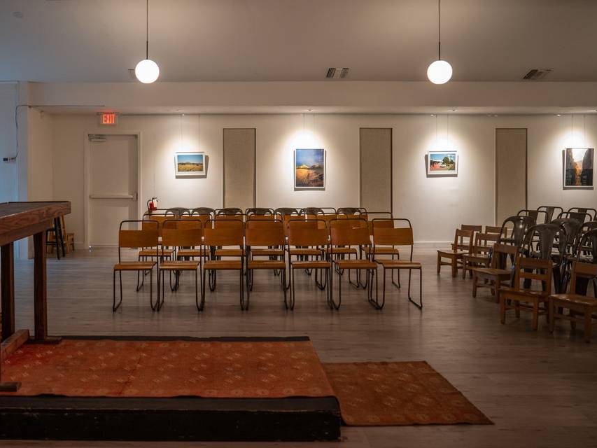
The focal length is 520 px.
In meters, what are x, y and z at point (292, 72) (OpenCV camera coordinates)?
(-0.13, -3.16, 10.94)

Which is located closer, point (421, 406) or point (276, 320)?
point (421, 406)

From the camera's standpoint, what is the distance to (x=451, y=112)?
12.4 m

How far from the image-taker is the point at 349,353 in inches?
179

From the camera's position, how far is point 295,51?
9.95m

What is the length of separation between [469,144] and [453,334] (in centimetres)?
855

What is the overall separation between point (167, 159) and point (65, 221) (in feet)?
9.32

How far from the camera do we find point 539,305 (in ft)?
21.3

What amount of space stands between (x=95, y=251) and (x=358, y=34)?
7636mm

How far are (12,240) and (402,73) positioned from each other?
941cm

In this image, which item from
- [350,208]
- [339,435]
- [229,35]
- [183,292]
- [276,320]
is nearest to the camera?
[339,435]

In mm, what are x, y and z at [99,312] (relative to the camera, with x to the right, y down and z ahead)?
(-2299, 1024, 6028)

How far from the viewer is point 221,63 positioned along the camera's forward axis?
10415 millimetres

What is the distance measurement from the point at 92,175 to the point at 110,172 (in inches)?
17.8

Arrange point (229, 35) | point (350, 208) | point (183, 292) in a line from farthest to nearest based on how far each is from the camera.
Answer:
point (350, 208) → point (229, 35) → point (183, 292)

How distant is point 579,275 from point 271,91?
772 centimetres

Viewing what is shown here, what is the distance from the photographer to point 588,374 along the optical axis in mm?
4090

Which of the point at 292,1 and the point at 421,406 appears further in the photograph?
the point at 292,1

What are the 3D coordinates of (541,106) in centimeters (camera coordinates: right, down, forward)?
(543, -264, 1181)

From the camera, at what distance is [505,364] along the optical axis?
14.1 feet

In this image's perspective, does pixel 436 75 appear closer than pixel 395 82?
Yes

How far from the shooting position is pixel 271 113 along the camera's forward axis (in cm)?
1243

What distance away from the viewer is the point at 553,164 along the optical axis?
12887 mm
